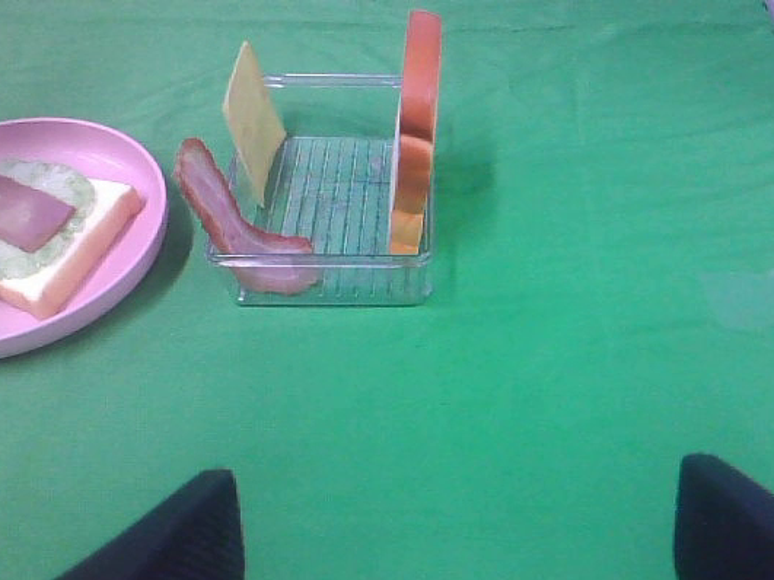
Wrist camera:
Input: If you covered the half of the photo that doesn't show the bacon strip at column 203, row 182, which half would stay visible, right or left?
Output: Left.
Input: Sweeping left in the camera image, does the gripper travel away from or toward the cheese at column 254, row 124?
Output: Toward.
